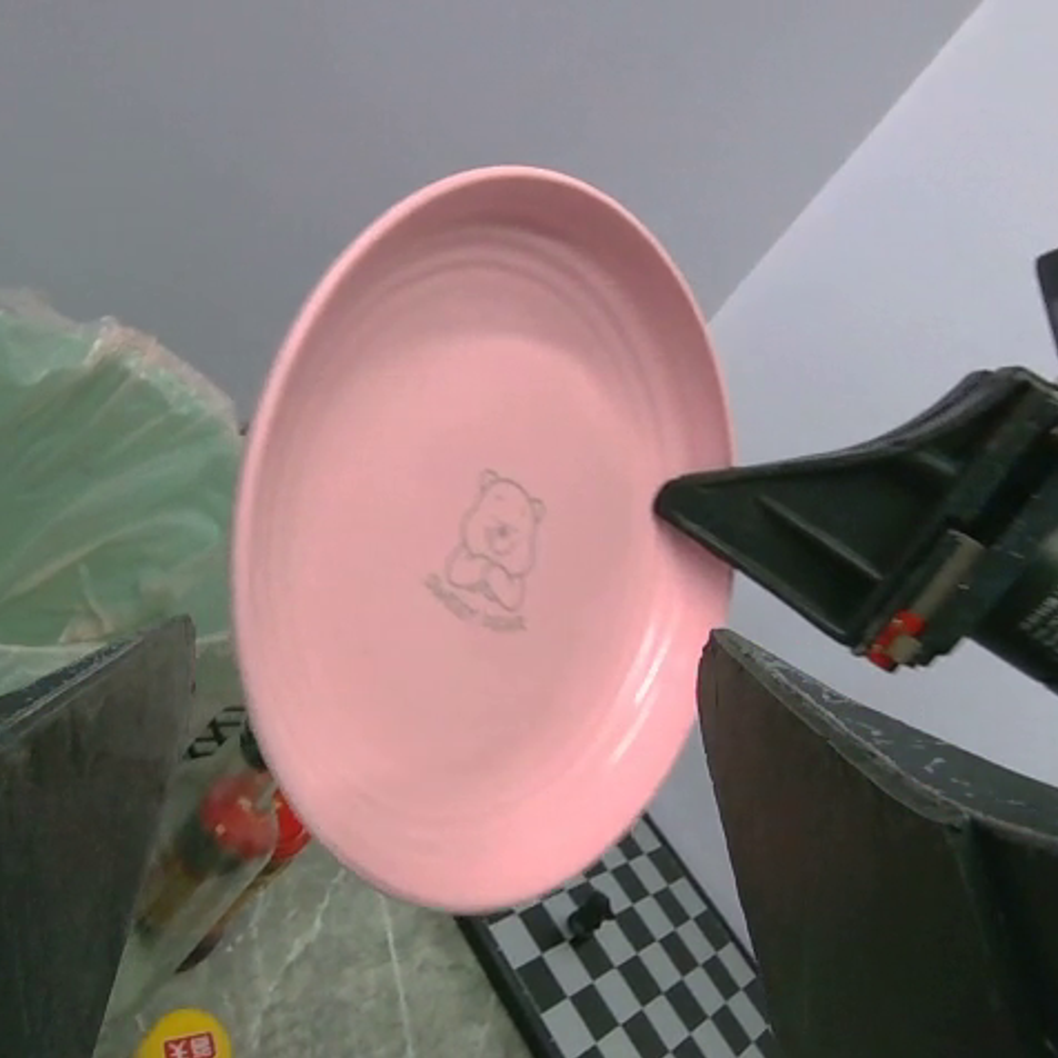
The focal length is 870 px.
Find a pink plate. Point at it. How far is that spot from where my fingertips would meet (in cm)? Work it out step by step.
Where the fingertips would meet: pixel (442, 642), depth ≈ 14.9 cm
Pink plate: pixel (472, 621), depth ≈ 24.9 cm
Ahead = object depth - fingertip depth = 24.9 - 14.9 = 10.0 cm
Right of the fingertips ≈ 0.5 cm
Down from the fingertips ≈ 0.6 cm
Straight-line distance = √(ahead² + right² + down²) = √(10.0² + 0.5² + 0.6²) = 10.0 cm
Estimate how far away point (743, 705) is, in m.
0.122
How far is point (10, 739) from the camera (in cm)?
9.3
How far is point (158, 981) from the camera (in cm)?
45.8
